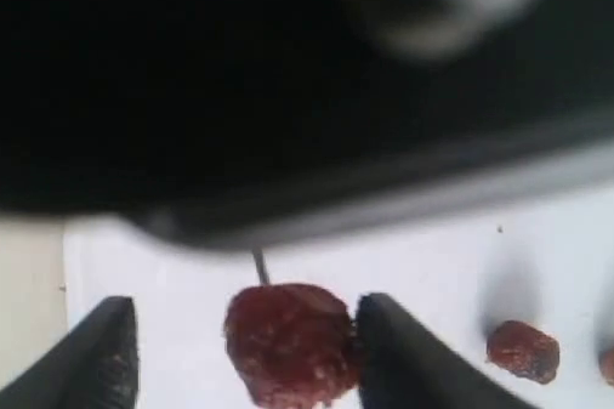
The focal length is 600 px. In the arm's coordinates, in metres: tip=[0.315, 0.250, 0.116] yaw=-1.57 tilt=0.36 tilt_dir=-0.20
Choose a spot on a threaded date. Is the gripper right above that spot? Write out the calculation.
Threaded date: pixel (291, 344)
Spot straight below the gripper: (246, 332)
Error right in the picture ≈ 0.009 m
Error up in the picture ≈ -0.001 m
Picture right, in the arm's axes = (cos(yaw), sin(yaw)) = (cos(-1.57), sin(-1.57)) = (0.001, -1.000)
Picture up, in the arm's axes = (-sin(yaw), cos(yaw)) = (1.000, 0.001)
Move = error right · picture right + error up · picture up = 0.009 · (0.001, -1.000) + (-0.001) · (1.000, 0.001) = (-0.001, -0.009) m
New position = tip + move = (0.315, 0.250) + (-0.001, -0.009) = (0.314, 0.241) m
Distance to move = √((-0.001)² + (-0.009)²) = 0.009 m
Lined up (within 0.02 m)? 0.009 < 0.02, so yes
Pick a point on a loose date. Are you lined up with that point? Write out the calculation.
Loose date: pixel (524, 348)
Spot straight below the gripper: (246, 332)
Error right in the picture ≈ 0.123 m
Error up in the picture ≈ -0.035 m
Picture right, in the arm's axes = (cos(yaw), sin(yaw)) = (cos(-1.57), sin(-1.57)) = (0.001, -1.000)
Picture up, in the arm's axes = (-sin(yaw), cos(yaw)) = (1.000, 0.001)
Move = error right · picture right + error up · picture up = 0.123 · (0.001, -1.000) + (-0.035) · (1.000, 0.001) = (-0.035, -0.123) m
New position = tip + move = (0.315, 0.250) + (-0.035, -0.123) = (0.280, 0.127) m
Distance to move = √((-0.035)² + (-0.123)²) = 0.128 m
Lined up (within 0.02 m)? 0.128 ≥ 0.02, so no
